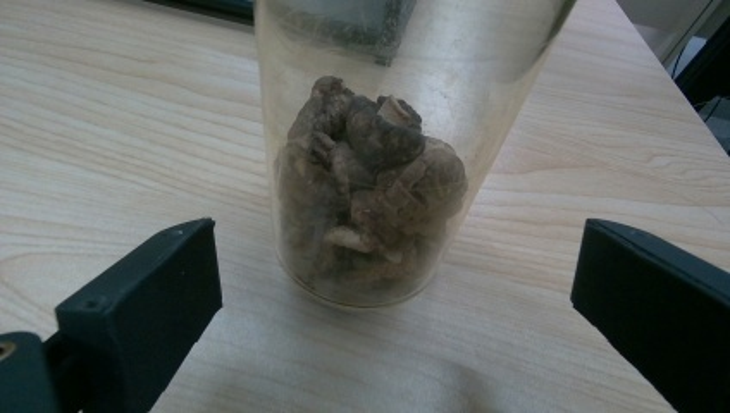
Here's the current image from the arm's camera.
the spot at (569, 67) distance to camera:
0.271 metres
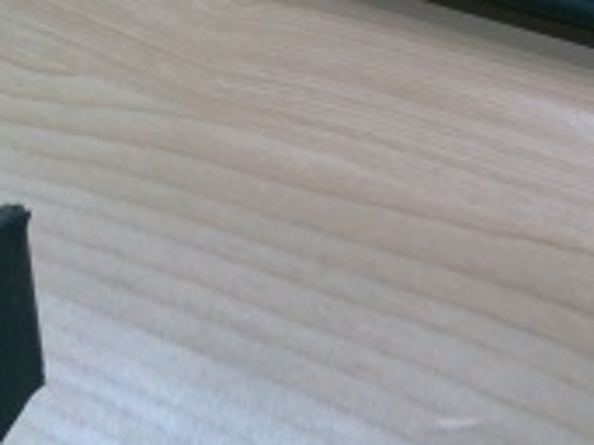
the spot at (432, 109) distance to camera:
0.178 metres
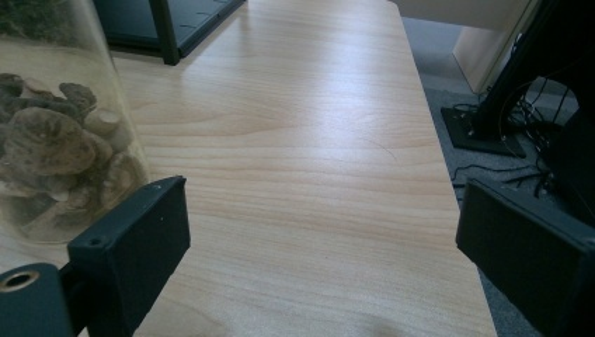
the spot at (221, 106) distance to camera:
0.216 metres
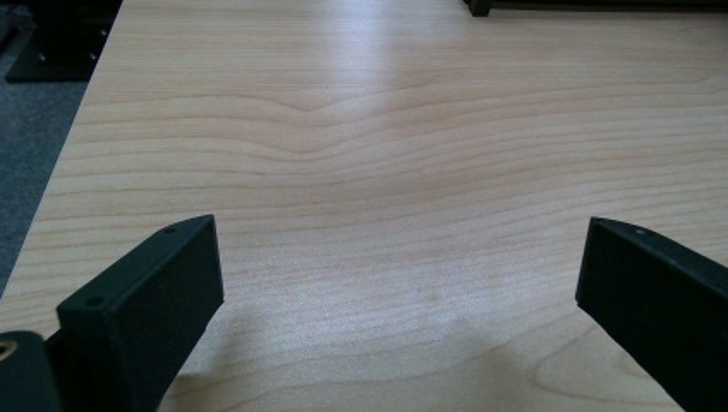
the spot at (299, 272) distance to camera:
0.118 metres
